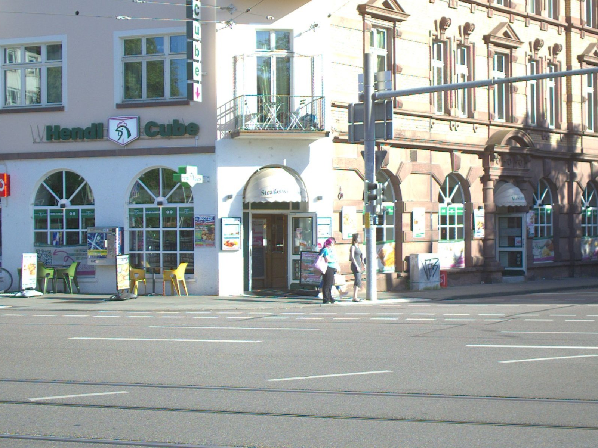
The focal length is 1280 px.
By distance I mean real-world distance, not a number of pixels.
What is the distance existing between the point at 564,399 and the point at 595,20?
37.6 meters

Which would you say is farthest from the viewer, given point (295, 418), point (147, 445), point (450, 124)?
point (450, 124)

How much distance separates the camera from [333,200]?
34.1m

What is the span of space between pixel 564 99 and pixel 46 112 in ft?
63.5

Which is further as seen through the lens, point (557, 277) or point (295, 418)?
point (557, 277)

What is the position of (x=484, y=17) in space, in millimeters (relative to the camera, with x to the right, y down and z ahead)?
(5907, -6549, 40864)

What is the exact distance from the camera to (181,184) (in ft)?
128

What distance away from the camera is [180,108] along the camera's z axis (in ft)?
112

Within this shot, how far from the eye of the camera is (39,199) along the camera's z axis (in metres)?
35.8

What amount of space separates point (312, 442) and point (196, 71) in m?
26.3

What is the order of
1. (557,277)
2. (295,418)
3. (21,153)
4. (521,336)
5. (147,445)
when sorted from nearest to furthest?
(147,445)
(295,418)
(521,336)
(21,153)
(557,277)

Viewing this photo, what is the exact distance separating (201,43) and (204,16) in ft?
2.29

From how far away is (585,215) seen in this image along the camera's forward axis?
4605 centimetres

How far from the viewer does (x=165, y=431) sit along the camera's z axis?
370 inches

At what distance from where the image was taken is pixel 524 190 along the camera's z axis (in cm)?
4181

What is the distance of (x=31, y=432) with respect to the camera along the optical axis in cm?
967

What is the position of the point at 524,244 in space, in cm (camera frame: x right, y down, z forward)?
(755, 67, 4297)

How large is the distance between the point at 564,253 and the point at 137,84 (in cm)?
1822

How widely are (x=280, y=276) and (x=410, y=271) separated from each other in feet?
12.8

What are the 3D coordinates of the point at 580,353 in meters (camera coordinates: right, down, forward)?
(3.32, 1.52, 15.13)

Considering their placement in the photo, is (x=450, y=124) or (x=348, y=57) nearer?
(x=348, y=57)

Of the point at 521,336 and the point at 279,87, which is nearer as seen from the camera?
the point at 521,336

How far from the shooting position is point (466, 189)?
4048 centimetres
